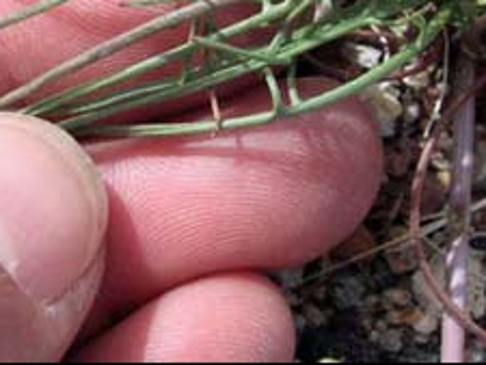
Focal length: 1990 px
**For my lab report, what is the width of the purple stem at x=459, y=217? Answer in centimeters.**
About 0.2 cm

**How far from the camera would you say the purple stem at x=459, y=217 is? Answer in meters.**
About 0.181 m

